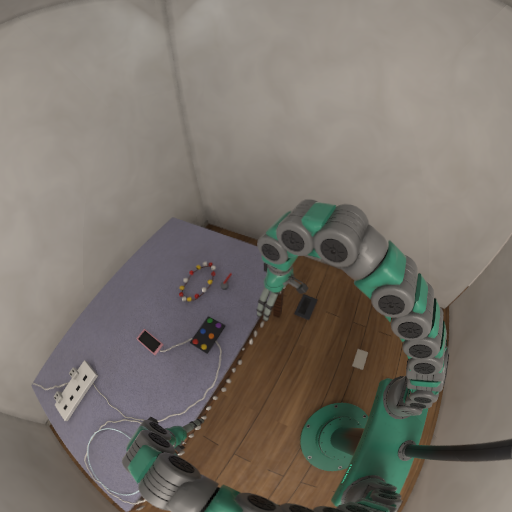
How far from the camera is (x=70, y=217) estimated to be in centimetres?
112.0

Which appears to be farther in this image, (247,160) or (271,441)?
(247,160)

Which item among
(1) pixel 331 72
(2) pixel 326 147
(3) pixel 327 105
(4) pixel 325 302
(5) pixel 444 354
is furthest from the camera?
(4) pixel 325 302

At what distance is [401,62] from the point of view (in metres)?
0.687

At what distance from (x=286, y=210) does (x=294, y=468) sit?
6.873ft

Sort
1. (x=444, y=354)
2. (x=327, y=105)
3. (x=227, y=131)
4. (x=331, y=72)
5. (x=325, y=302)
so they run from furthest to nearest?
(x=325, y=302) > (x=227, y=131) > (x=327, y=105) > (x=331, y=72) > (x=444, y=354)

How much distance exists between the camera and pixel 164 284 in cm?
122.3

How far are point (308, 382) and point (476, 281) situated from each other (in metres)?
1.787

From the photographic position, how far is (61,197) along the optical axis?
1009mm

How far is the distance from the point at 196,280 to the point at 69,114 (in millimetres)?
1372

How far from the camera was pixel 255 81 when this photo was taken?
119.9 cm

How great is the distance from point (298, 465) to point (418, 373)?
4.384 feet

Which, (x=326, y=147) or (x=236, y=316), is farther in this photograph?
(x=326, y=147)

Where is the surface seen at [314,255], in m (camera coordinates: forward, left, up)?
(0.376, -0.102, 0.001)

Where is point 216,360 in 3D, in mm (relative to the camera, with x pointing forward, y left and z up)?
(928, 182, -481)

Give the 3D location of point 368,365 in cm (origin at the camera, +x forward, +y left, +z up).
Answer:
(146.3, -90.3, -87.9)

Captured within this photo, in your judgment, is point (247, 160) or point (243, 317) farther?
point (247, 160)

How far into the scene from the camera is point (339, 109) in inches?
43.56

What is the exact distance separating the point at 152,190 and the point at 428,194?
85.87 inches

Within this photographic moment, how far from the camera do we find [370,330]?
166.0 cm

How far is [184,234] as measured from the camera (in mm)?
1499

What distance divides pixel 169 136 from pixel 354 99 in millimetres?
1509

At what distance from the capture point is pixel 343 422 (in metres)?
1.098
